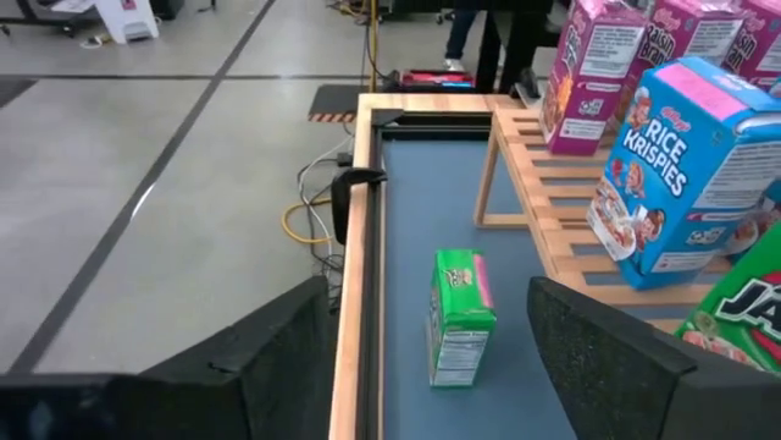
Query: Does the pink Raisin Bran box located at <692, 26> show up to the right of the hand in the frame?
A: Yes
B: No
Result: A
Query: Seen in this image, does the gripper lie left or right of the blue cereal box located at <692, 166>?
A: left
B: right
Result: A
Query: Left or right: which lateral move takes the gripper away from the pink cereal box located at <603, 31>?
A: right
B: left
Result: B
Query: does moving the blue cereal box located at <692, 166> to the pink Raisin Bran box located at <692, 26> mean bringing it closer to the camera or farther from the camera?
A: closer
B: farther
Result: B
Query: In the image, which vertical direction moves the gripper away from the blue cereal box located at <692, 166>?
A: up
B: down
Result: B
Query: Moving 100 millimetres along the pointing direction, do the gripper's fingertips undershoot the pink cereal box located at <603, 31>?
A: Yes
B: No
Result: A
